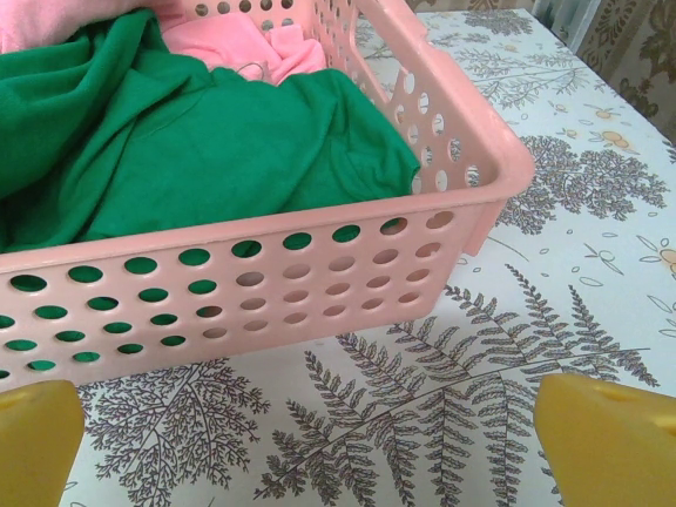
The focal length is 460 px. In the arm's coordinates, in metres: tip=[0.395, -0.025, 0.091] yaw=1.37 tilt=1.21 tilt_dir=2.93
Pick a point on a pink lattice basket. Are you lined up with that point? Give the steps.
Pink lattice basket: pixel (278, 296)
Where the gripper would land, going straight down: (307, 499)
Offset right in the image ~ -0.008 m
Offset up in the image ~ 0.051 m
Image right, in the arm's axes = (cos(yaw), sin(yaw)) = (cos(1.37), sin(1.37)) = (0.199, 0.980)
Image up, in the arm's axes = (-sin(yaw), cos(yaw)) = (-0.980, 0.199)
Move = offset right * image right + offset up * image up = -0.008 * (0.199, 0.980) + 0.051 * (-0.980, 0.199) = (-0.052, 0.002) m
Target = tip + move = (0.395, -0.025) + (-0.052, 0.002) = (0.343, -0.023) m
Length of the move = sqrt((-0.052)**2 + 0.002**2) = 0.052 m
Lined up (within 0.02 m)? 0.052 >= 0.02, so no
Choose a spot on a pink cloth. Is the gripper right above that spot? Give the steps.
Pink cloth: pixel (228, 40)
Where the gripper would land, going straight down: (307, 499)
Offset right in the image ~ -0.046 m
Offset up in the image ~ 0.256 m
Image right, in the arm's axes = (cos(yaw), sin(yaw)) = (cos(1.37), sin(1.37)) = (0.199, 0.980)
Image up, in the arm's axes = (-sin(yaw), cos(yaw)) = (-0.980, 0.199)
Move = offset right * image right + offset up * image up = -0.046 * (0.199, 0.980) + 0.256 * (-0.980, 0.199) = (-0.260, 0.006) m
Target = tip + move = (0.395, -0.025) + (-0.260, 0.006) = (0.135, -0.019) m
Length of the move = sqrt((-0.260)**2 + 0.006**2) = 0.260 m
Lined up (within 0.02 m)? 0.260 >= 0.02, so no
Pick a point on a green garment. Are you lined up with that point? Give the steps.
Green garment: pixel (97, 136)
Where the gripper would land, going straight down: (307, 499)
Offset right in the image ~ -0.091 m
Offset up in the image ~ 0.133 m
Image right, in the arm's axes = (cos(yaw), sin(yaw)) = (cos(1.37), sin(1.37)) = (0.199, 0.980)
Image up, in the arm's axes = (-sin(yaw), cos(yaw)) = (-0.980, 0.199)
Move = offset right * image right + offset up * image up = -0.091 * (0.199, 0.980) + 0.133 * (-0.980, 0.199) = (-0.148, -0.063) m
Target = tip + move = (0.395, -0.025) + (-0.148, -0.063) = (0.247, -0.088) m
Length of the move = sqrt((-0.148)**2 + (-0.063)**2) = 0.161 m
Lined up (within 0.02 m)? 0.161 >= 0.02, so no
